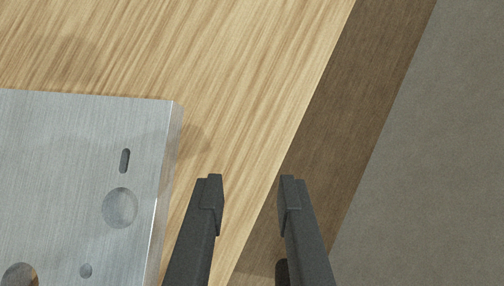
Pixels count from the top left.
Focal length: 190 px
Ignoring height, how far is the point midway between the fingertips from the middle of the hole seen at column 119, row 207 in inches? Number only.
4.7
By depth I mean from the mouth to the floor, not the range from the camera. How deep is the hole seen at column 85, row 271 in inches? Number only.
0.3
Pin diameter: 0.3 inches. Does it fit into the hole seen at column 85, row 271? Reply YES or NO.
YES
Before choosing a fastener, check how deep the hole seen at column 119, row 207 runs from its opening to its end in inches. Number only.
0.4
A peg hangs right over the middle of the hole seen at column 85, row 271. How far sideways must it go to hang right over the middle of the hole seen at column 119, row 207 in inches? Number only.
2.2
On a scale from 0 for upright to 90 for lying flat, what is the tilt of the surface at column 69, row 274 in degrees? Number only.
90
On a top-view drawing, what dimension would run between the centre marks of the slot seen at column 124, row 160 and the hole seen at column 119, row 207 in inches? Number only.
1.5
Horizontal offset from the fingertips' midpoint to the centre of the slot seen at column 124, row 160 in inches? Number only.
4.6
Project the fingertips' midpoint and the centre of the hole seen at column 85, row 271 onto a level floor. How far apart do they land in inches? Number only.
6.3
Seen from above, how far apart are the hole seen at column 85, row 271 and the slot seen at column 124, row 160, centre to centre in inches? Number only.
3.7
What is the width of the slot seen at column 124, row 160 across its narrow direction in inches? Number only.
0.3
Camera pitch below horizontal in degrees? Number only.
80
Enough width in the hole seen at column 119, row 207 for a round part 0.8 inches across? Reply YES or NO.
YES
